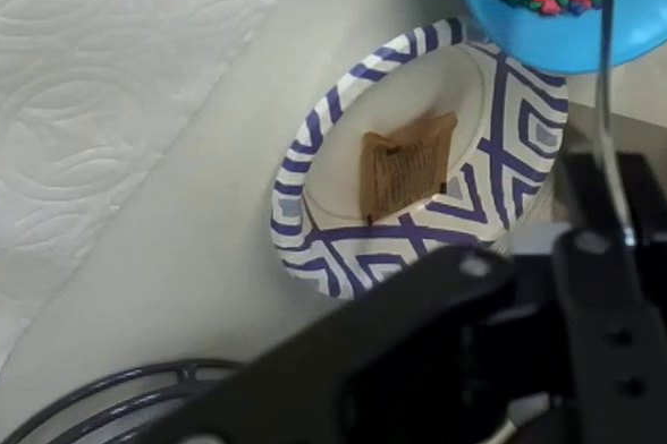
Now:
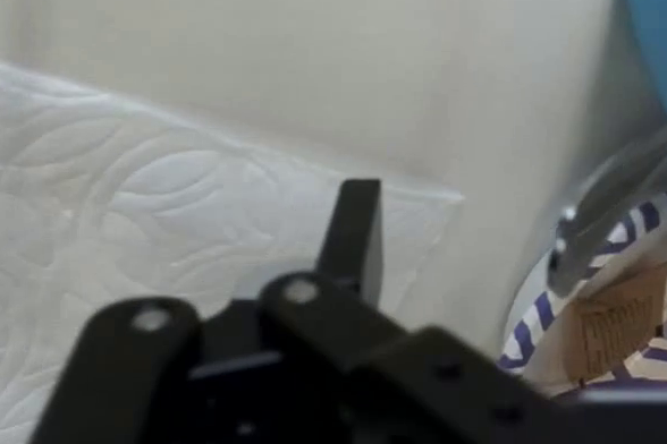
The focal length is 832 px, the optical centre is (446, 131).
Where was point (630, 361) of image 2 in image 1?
[413, 209]
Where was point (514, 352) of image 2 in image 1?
[303, 138]
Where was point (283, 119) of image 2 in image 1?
out of view
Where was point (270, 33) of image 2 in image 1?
out of view
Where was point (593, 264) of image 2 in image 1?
[378, 68]
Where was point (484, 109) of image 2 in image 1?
out of view
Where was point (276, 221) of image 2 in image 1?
out of view
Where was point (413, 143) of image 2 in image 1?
out of view
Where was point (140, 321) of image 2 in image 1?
on the gripper
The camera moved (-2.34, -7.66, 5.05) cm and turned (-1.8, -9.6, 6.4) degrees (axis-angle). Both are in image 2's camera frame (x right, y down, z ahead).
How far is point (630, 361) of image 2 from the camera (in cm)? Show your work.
In image 1: (413, 209)
Lens distortion: small
Corrected for the turn = (413, 209) rotated by (1.8, 9.6, -6.4) degrees = (560, 179)
Shift in y = 179 - 361 = -182 px
Pixels from centre = 179 - 131 = 48 px
Depth = (focal length · move down - pixels from centre · move ahead) / shift = (832 · (-7.66) - 48 · 5.05) / (-182) = (-6373.12 - 242.4) / (-182) = -6615.52 / (-182) = 36.3 cm
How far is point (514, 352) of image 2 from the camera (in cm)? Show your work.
In image 1: (303, 138)
Lens distortion: small
Corrected for the turn = (303, 138) rotated by (1.8, 9.6, -6.4) degrees = (444, 120)
Shift in y = 120 - 352 = -232 px
Pixels from centre = 120 - 131 = -11 px
Depth = (focal length · move down - pixels from centre · move ahead) / shift = (832 · (-7.66) - (-11) · 5.05) / (-232) = (-6373.12 - (-55.55)) / (-232) = -6317.57 / (-232) = 27.2 cm
